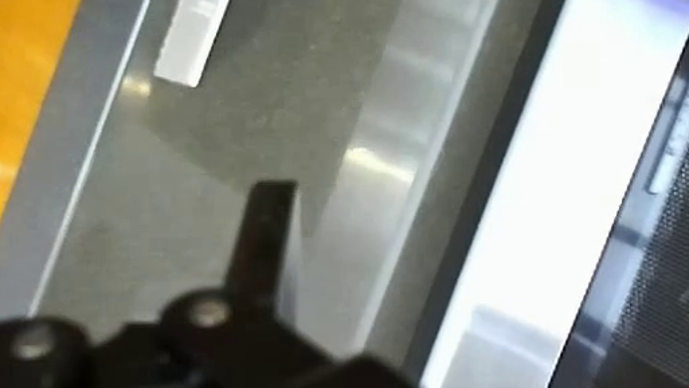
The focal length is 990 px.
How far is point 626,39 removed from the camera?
34.0 cm

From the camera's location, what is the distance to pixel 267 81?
29.1 cm

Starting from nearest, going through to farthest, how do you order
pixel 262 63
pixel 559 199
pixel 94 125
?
pixel 94 125
pixel 262 63
pixel 559 199

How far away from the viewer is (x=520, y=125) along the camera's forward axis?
1.202ft

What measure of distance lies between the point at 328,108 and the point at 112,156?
0.077m

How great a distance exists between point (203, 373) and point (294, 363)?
1.0 cm

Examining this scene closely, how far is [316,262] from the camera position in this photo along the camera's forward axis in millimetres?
332

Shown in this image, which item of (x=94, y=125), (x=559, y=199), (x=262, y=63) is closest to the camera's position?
(x=94, y=125)

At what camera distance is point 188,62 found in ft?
0.882

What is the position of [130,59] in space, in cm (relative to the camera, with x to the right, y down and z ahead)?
(-5.5, -3.5, 25.5)

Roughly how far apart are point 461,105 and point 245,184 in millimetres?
98

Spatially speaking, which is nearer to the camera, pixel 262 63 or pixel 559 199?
pixel 262 63

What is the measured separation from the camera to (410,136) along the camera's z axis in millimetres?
346

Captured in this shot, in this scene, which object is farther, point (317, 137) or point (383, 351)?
point (383, 351)

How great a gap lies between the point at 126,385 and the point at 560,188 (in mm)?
262

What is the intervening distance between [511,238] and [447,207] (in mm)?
27

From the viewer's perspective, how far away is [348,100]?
318 millimetres

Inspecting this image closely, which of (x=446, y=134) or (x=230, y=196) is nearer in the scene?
(x=230, y=196)

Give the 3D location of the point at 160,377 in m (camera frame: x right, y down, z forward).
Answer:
(-0.020, 0.020, 0.112)

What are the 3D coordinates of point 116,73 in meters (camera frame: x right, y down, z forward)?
(-0.059, -0.031, 0.254)

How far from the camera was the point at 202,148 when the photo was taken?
11.14 inches

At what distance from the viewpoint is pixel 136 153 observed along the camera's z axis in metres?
0.268

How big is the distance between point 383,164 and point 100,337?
0.371ft
